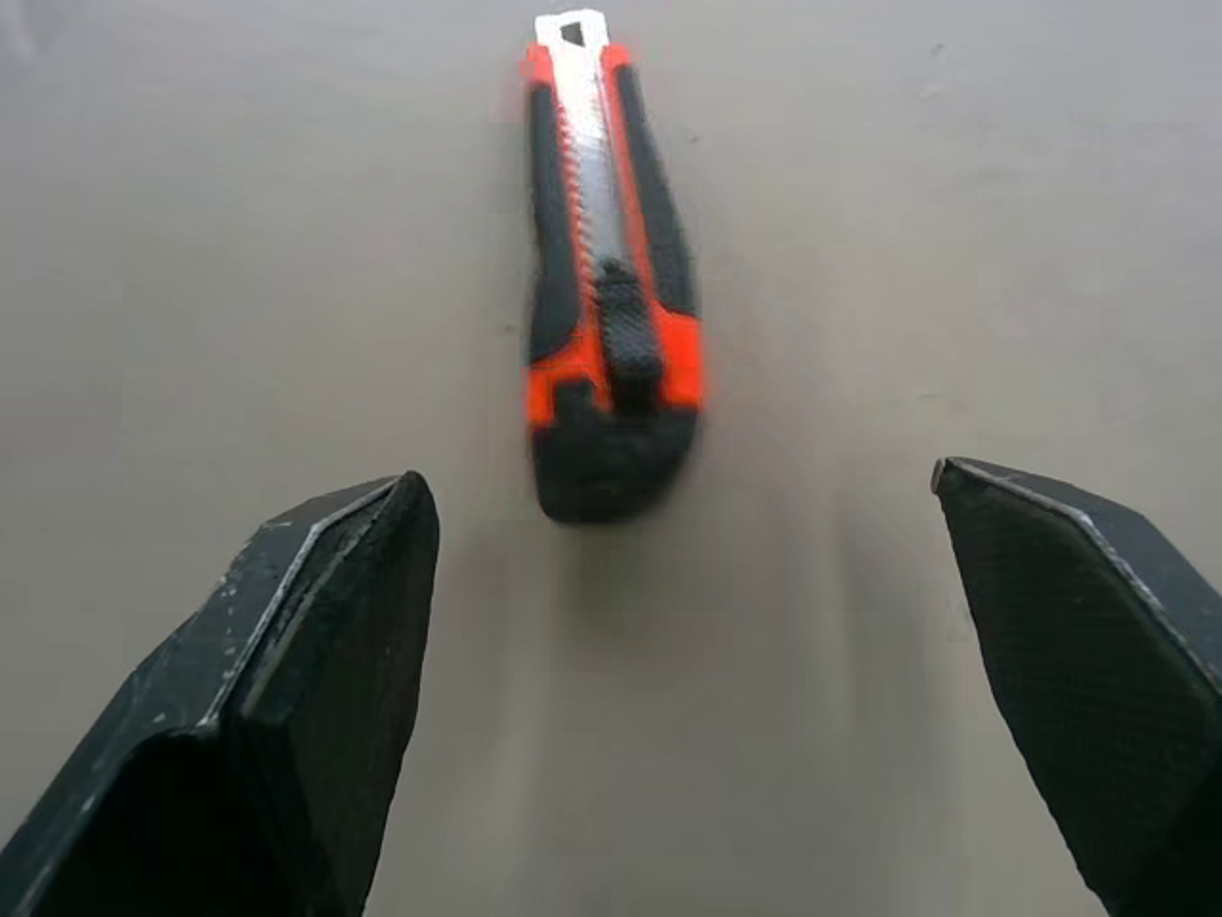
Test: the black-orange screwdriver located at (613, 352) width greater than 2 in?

no

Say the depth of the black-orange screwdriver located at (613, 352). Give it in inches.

6 in

